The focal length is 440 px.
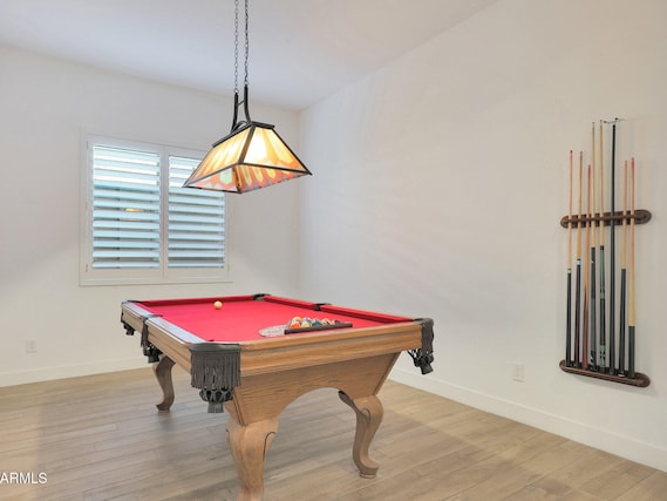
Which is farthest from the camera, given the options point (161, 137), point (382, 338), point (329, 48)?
point (161, 137)

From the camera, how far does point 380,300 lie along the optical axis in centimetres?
434

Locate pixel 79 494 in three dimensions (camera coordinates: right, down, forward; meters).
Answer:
(-1.20, 1.15, 2.11)

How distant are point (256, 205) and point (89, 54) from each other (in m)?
2.20

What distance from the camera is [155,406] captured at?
11.0 feet

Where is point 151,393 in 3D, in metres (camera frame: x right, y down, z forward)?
(-1.50, 1.18, 3.68)

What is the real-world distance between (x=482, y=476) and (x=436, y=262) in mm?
1812

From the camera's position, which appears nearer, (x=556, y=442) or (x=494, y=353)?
(x=556, y=442)

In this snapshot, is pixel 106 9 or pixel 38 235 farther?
pixel 38 235

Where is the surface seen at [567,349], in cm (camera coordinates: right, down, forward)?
(147, 62, 278)

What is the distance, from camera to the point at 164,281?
4673 millimetres

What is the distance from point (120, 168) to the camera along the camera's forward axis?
4462mm

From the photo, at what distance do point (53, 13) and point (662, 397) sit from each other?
4765mm

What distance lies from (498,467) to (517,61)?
105 inches

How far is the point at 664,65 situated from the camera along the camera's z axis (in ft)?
7.92

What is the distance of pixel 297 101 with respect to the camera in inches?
208

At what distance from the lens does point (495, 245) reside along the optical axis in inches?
129

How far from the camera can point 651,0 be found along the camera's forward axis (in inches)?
96.7

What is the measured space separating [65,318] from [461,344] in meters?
3.60

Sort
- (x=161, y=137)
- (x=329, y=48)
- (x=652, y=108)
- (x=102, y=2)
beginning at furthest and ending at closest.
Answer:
(x=161, y=137) > (x=329, y=48) > (x=102, y=2) > (x=652, y=108)

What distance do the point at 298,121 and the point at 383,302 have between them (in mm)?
2730

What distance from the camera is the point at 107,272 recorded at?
4381mm

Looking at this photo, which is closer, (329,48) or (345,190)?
(329,48)
